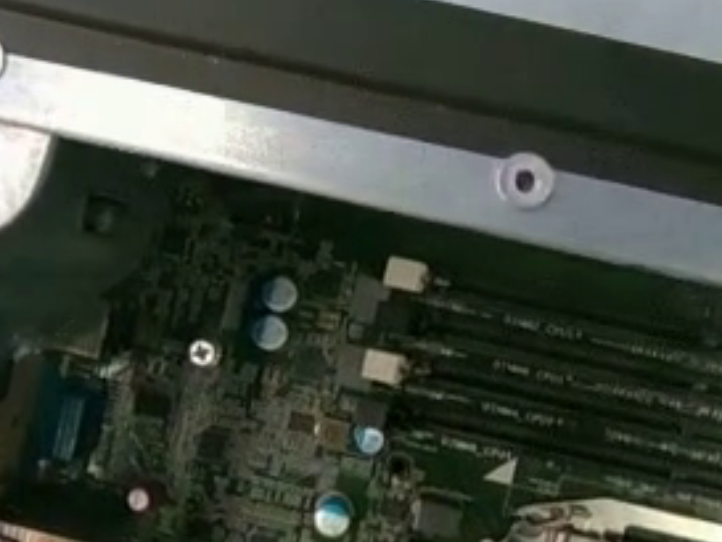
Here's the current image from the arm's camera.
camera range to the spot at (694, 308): 24.1 centimetres
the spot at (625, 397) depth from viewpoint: 24.1 centimetres
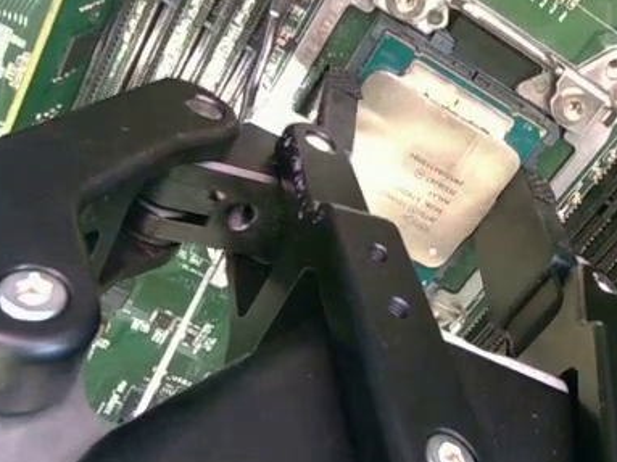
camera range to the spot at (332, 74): 14.0 centimetres
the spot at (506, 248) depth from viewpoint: 14.1 centimetres
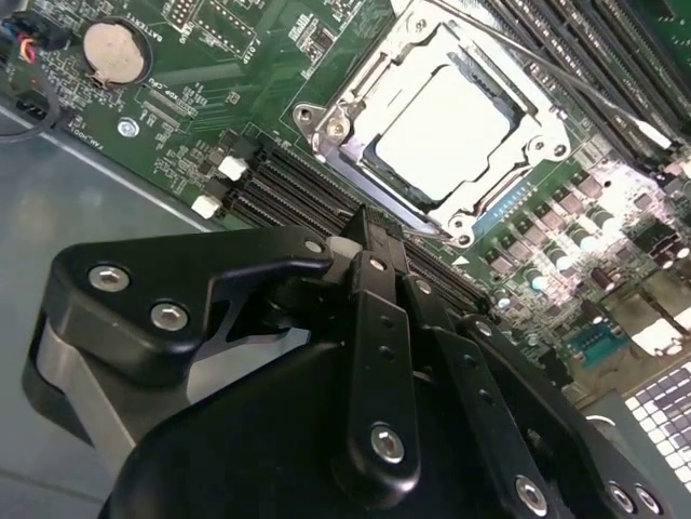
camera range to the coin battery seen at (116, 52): 15.0 centimetres
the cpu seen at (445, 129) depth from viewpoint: 16.9 centimetres
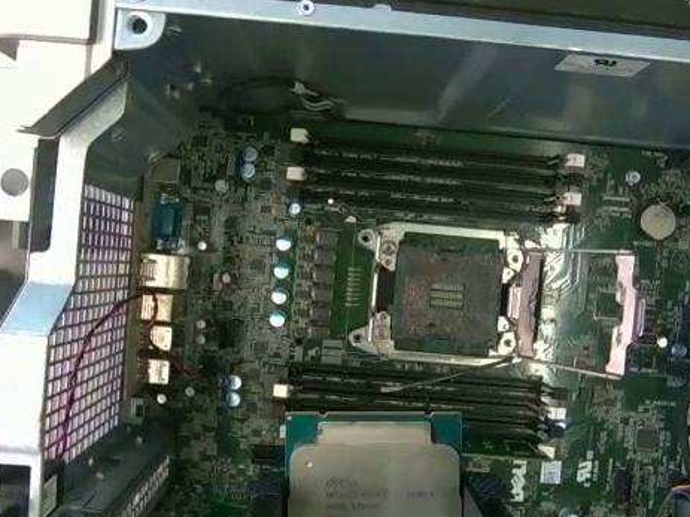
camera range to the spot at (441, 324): 32.8 centimetres
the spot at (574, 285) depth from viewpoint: 33.2 centimetres
